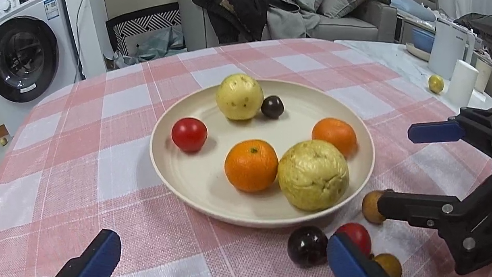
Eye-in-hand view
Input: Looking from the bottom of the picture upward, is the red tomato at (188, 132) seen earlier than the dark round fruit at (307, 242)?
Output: no
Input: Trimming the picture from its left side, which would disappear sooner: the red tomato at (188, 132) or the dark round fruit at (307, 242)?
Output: the red tomato
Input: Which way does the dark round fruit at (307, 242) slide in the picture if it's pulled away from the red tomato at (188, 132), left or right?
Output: right
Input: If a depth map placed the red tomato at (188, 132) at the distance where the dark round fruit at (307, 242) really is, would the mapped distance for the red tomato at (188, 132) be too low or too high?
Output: too low
